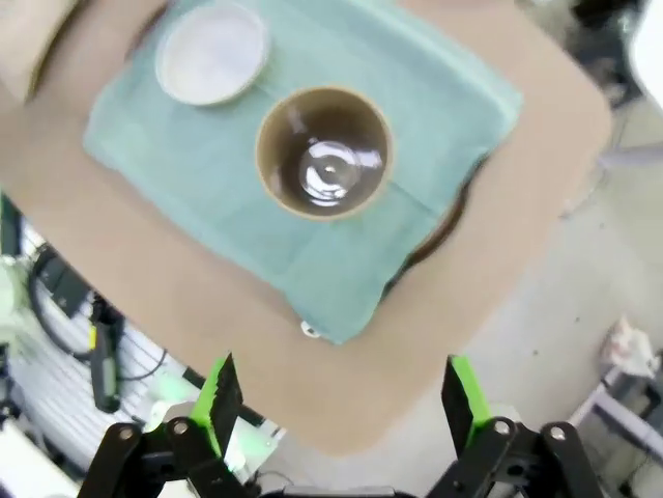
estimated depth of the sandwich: not in the image
3D distance between the brown tumbler at x=323, y=153 and point x=330, y=150: 0.008 meters
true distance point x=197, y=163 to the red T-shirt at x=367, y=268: not in the image
more distant of point x=170, y=389 / point x=183, y=154: point x=170, y=389
